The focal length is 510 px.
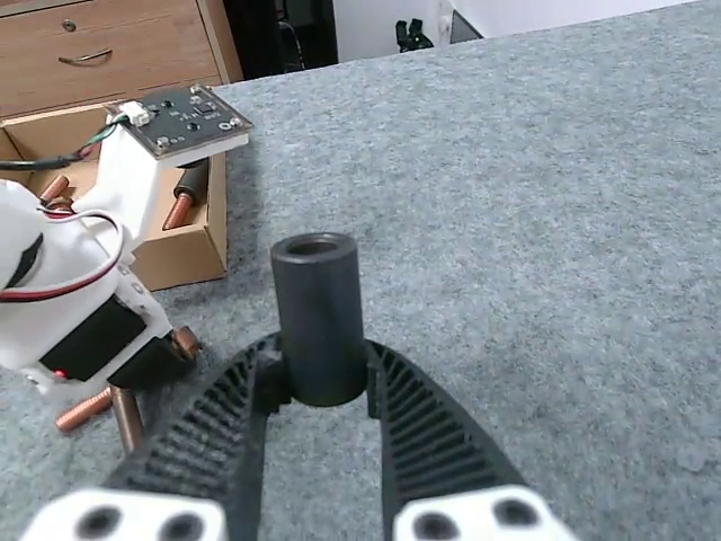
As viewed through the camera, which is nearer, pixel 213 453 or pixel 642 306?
pixel 213 453

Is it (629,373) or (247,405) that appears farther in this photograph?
(629,373)

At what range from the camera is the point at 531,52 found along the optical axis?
1.267 feet

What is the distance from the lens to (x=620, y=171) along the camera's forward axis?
0.955ft

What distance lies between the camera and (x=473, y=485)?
0.083 m

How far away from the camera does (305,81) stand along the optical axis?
38.7cm

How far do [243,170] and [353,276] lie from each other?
0.240 meters

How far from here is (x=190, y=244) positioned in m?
0.269

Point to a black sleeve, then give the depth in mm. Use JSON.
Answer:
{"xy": [317, 306], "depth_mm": 115}

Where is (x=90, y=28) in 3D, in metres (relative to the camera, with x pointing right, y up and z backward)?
(-0.452, 0.400, -0.878)

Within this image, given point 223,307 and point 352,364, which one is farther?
point 223,307

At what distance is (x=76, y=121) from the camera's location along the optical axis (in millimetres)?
365

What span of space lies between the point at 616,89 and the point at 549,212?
0.127 meters

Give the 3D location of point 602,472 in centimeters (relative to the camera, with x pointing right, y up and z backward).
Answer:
(9.6, -8.2, -20.0)

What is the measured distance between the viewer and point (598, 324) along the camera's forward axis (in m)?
0.238

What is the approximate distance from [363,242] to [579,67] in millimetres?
214

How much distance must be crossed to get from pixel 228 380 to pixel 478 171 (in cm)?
23.5

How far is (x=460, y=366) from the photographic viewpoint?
234 millimetres
